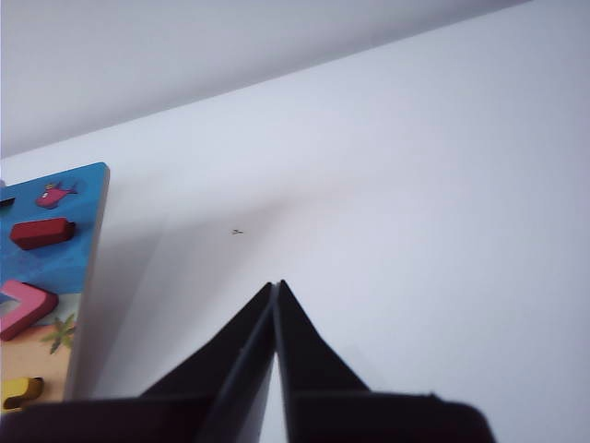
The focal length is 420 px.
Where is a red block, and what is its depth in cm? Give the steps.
Position in the image: (41, 233)
Edge pixels: (41, 219), (44, 245)
Size in the image = sqrt((44 - 41)**2 + (245 - 219)**2) = 26 px
True size ~ 1.6 cm
Distance = focal length * true size / size in the image = 420 * 1.6 / 26 = 25.8 cm
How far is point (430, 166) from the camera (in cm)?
30.1
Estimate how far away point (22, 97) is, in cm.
55.4
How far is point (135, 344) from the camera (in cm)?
24.7
